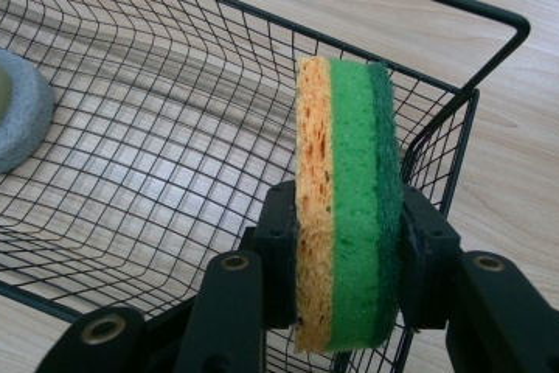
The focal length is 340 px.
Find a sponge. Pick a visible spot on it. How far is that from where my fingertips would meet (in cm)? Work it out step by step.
Where the fingertips would meet: pixel (338, 205), depth ≈ 11.2 cm
Sponge: pixel (13, 135), depth ≈ 18.9 cm
Ahead = object depth - fingertip depth = 18.9 - 11.2 = 7.7 cm
Right of the fingertips ≈ -17.8 cm
Down from the fingertips ≈ -3.5 cm
Total distance = √(ahead² + right² + down²) = √(7.7² + (-17.8)² + (-3.5)²) = 19.7 cm
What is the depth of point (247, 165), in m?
0.213
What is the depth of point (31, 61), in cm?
22.4
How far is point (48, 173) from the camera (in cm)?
20.5
